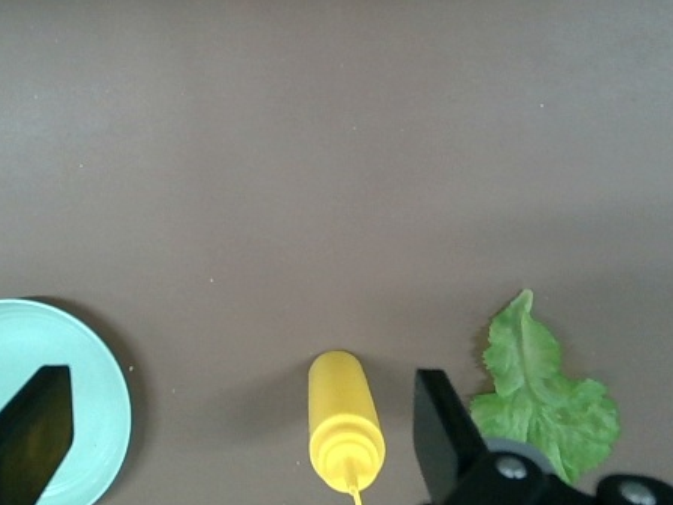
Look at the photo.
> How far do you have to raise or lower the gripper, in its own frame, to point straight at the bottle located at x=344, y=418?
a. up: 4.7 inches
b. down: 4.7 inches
b.
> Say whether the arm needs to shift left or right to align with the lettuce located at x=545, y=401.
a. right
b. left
a.
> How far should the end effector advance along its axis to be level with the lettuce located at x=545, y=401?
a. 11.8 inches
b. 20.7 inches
a.
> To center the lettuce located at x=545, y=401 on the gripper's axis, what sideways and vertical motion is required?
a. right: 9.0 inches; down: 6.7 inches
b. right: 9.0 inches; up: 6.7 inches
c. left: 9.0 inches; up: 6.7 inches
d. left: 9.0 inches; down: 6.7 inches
a.
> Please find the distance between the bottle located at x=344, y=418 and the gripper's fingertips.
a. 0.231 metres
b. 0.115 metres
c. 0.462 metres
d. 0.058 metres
a.
